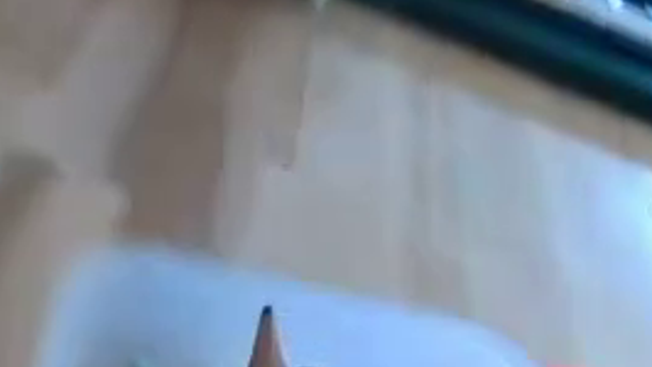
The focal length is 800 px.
What's the distance to the surface at column 550, row 245 from the camera position? Give it in centimeters. Round it. Answer in JSON. Answer: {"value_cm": 37}
The surface at column 383, row 72 vs the surface at column 297, row 123: is the first one nearer the camera? Answer in JSON. Answer: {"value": false}
Find the real distance, not the image one, between the surface at column 106, row 155 and the surface at column 550, row 245. Give it in centimeters. Round it. Answer in JSON. Answer: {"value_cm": 20}
Nearer to camera: the surface at column 611, row 67, or the surface at column 109, row 165? Answer in JSON. Answer: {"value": "surface at column 109, row 165"}
Report the point-to-point distance between the surface at column 611, row 67 and the surface at column 383, row 72. Give it in centimeters. Round it. Answer in JSON. Answer: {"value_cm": 16}
The surface at column 415, row 223 is less than 20 centimetres from camera, true? Answer in JSON. Answer: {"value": false}
Quick sanity check: the surface at column 106, row 155 more than 16 centimetres out from the camera? Answer in JSON. Answer: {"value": true}
